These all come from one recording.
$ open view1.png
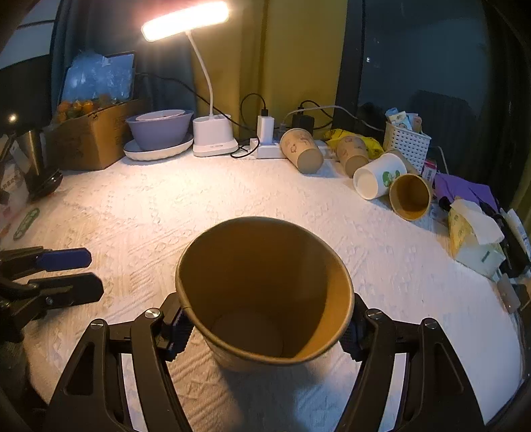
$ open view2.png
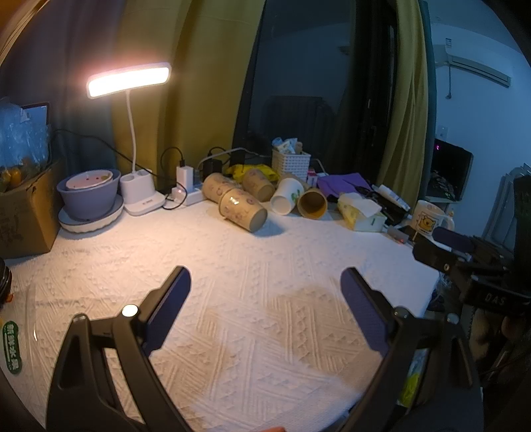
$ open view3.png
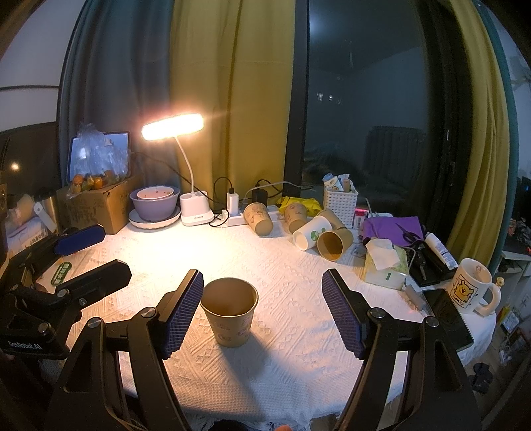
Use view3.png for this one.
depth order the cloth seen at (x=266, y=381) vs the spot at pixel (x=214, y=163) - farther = the spot at pixel (x=214, y=163)
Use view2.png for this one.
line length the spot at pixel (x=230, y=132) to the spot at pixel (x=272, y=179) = 19.0 cm
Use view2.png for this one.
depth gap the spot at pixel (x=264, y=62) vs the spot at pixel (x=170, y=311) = 46.3 cm
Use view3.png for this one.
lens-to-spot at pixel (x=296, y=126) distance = 63.0 cm
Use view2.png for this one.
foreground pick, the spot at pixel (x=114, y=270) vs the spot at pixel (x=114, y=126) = the spot at pixel (x=114, y=270)
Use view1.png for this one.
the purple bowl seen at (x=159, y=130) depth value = 36.3 cm
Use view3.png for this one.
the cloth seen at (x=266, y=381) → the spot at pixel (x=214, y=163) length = 57.8 cm
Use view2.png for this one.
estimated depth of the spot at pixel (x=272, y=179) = 62.3 cm
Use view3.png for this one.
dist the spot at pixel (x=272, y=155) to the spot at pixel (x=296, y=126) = 13.9 cm
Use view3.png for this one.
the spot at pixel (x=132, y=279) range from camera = 34.3 cm
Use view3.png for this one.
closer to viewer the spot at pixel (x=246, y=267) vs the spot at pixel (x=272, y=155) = the spot at pixel (x=246, y=267)
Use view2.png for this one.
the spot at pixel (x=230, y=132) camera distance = 55.4 cm
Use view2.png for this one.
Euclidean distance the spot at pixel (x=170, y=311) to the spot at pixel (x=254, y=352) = 14.7 cm
